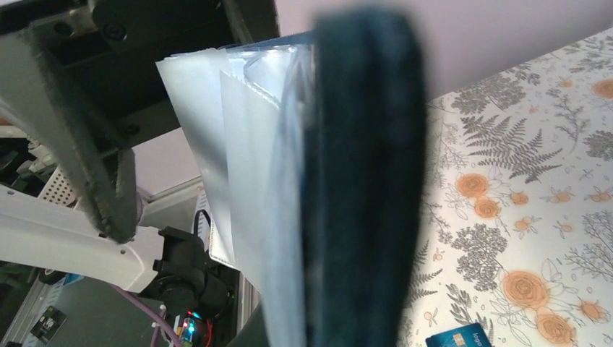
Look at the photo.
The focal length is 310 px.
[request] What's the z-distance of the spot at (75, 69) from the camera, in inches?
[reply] 4.8
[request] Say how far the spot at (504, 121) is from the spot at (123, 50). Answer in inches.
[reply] 20.1
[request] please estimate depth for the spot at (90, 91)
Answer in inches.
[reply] 5.1
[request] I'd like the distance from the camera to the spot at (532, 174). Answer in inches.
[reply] 15.8
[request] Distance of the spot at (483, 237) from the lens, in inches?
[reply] 14.9
